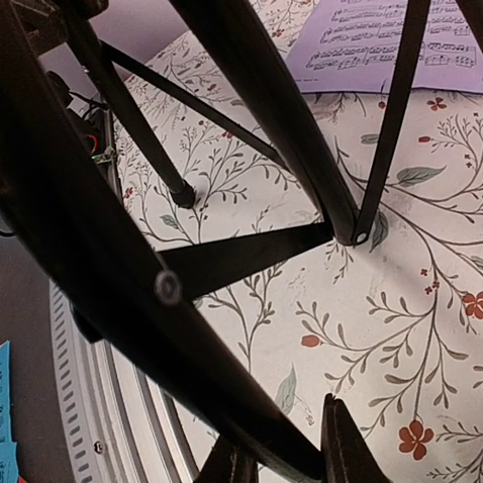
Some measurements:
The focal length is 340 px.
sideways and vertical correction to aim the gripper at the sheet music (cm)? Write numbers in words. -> six centimetres right, thirteen centimetres up
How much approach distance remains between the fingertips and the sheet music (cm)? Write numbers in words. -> twenty-seven centimetres
